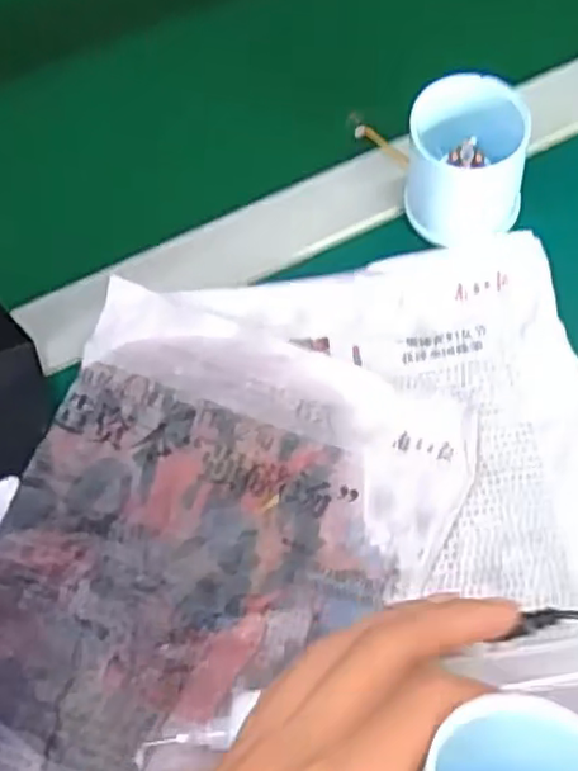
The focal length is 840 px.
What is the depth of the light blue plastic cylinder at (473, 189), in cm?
38.3
